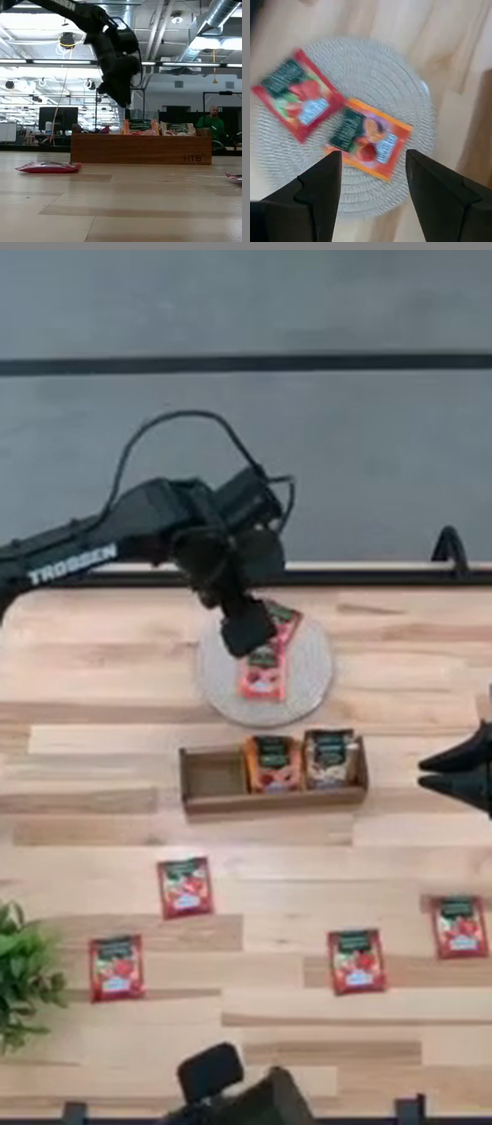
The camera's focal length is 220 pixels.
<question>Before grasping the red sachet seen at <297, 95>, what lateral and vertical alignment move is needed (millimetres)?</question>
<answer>left 69 mm, up 7 mm</answer>
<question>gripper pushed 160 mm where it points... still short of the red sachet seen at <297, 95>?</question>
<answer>no</answer>
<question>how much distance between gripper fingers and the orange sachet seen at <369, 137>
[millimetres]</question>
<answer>121 mm</answer>
